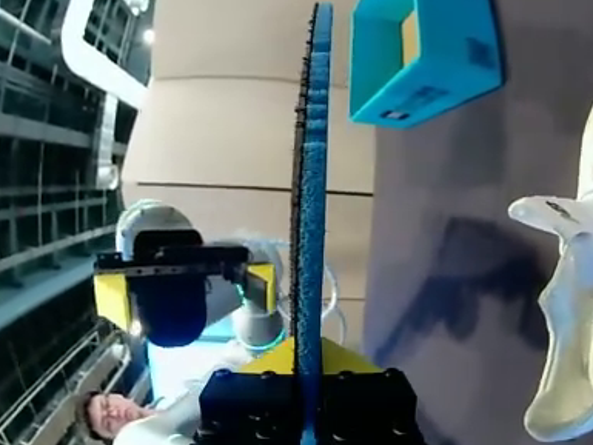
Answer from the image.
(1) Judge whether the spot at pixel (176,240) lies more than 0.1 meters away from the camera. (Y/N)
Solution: Y
